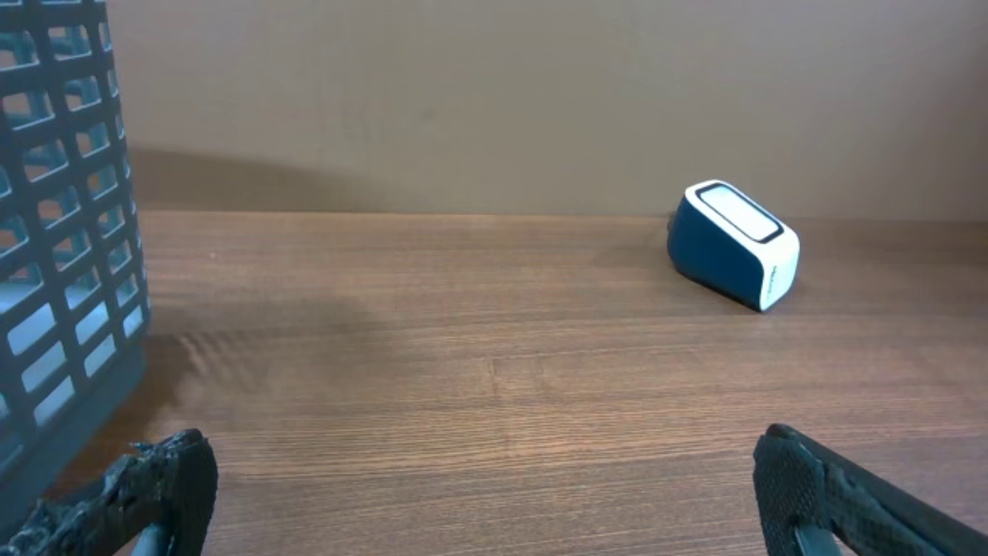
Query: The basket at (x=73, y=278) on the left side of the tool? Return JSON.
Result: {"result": true}
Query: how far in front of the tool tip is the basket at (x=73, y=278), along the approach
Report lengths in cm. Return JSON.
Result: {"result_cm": 15.4}
